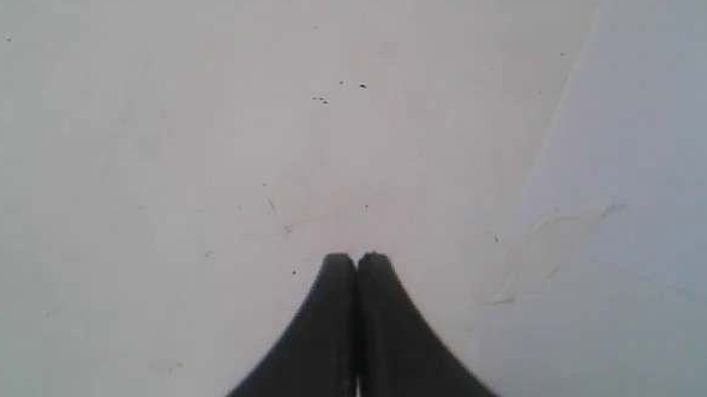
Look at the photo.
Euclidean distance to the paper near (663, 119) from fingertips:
8.9 inches
